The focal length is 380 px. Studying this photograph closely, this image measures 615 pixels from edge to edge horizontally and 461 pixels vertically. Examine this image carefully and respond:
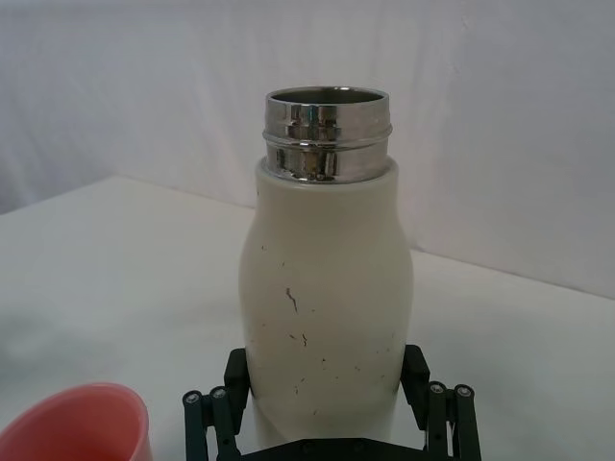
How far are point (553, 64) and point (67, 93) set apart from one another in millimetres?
766

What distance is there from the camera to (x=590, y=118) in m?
0.330

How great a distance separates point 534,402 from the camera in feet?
0.926

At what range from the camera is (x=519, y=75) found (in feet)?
1.126

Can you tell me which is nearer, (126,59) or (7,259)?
(7,259)

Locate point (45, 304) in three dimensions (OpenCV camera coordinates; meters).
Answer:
(-0.281, 0.073, 0.398)

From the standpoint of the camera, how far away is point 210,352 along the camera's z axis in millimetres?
333

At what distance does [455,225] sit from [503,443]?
24.0 centimetres

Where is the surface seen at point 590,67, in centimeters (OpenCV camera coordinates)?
(23.6, -14.3, 31.6)

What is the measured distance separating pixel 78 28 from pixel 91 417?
2.134 ft

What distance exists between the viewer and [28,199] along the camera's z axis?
3.076ft

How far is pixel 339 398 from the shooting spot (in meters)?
0.139

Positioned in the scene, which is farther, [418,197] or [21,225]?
[21,225]

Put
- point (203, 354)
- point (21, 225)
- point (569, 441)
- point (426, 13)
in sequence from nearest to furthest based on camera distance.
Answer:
point (569, 441), point (203, 354), point (426, 13), point (21, 225)

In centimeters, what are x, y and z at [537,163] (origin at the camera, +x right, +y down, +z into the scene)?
(22.1, -7.1, 36.5)

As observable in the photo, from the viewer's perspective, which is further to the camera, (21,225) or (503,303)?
(21,225)

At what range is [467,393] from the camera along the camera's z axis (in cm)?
14.6

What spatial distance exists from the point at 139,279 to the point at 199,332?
0.132 meters

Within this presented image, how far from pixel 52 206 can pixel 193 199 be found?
0.239 metres

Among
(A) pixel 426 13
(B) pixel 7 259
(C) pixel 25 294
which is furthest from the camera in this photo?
(B) pixel 7 259

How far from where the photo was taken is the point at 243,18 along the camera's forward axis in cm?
45.6

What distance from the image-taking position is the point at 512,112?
358 mm

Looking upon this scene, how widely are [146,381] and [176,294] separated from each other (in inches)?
4.78
